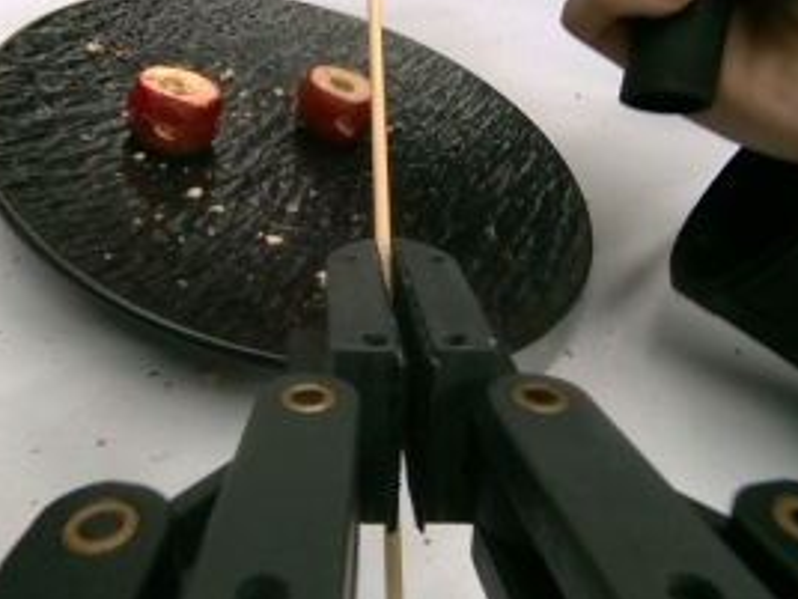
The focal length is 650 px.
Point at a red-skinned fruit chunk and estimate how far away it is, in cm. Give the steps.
Pixel: (177, 96)
Edge pixels: (128, 99), (217, 122)
Size in the image = sqrt((217 - 128)^2 + (122 - 99)^2) = 92 px
Real size ≈ 2.8 cm
Distance from the camera = focal length * real size / size in the image = 650 * 2.8 / 92 = 19.8 cm
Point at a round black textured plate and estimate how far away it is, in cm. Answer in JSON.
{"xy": [198, 236], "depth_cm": 18.7}
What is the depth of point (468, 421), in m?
0.076
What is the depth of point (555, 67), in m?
0.386
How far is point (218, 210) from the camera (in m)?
0.199
